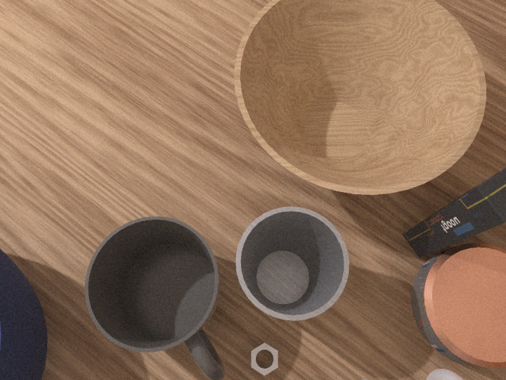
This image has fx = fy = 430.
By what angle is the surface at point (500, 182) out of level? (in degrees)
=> Approx. 0 deg.
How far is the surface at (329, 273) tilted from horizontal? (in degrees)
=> Approx. 83 deg.
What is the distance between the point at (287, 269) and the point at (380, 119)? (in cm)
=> Approx. 15 centimetres.
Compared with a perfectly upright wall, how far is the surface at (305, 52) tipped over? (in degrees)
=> Approx. 32 deg.
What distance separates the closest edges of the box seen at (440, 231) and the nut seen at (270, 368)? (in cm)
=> Approx. 13 centimetres.
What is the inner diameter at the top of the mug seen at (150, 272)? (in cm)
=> Approx. 8 centimetres.
